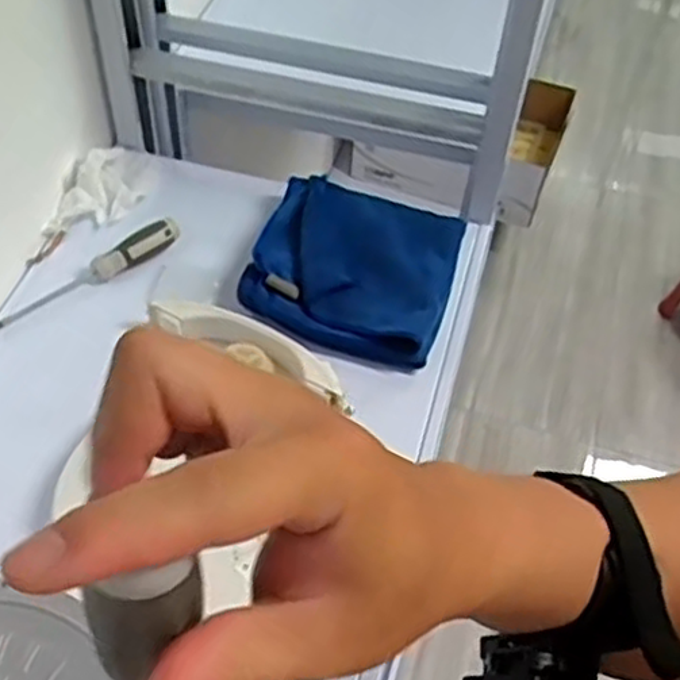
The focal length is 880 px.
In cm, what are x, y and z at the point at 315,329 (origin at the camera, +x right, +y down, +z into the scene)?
(-2.1, -0.9, 76.2)

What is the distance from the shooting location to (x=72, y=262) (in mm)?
819

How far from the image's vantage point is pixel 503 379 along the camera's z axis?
7.140ft

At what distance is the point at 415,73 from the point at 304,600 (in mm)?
736

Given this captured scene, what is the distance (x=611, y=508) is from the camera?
34.0cm

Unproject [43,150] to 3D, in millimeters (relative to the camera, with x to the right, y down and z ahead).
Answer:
(-283, -181, 834)

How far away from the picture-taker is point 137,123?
0.93 meters

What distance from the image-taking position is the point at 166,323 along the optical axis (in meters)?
0.74

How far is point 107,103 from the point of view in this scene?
89.1 centimetres

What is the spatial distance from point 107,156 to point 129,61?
96mm

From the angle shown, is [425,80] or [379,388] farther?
[425,80]

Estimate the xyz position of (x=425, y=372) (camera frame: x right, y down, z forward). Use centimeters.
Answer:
(7.3, 2.8, 75.8)

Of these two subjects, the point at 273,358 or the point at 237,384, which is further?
the point at 273,358

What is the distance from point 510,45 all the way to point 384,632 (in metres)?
0.78

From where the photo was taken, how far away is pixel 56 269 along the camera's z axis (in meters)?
0.82

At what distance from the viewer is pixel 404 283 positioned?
2.578 ft

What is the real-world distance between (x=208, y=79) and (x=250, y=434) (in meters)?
0.75

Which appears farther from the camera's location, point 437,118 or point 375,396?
point 437,118

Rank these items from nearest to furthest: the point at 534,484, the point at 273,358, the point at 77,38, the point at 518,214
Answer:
the point at 534,484
the point at 273,358
the point at 77,38
the point at 518,214

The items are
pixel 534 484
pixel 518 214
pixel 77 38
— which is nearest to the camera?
pixel 534 484

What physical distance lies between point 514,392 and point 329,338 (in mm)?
1504

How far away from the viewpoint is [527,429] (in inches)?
77.24

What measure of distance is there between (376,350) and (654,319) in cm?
156.8
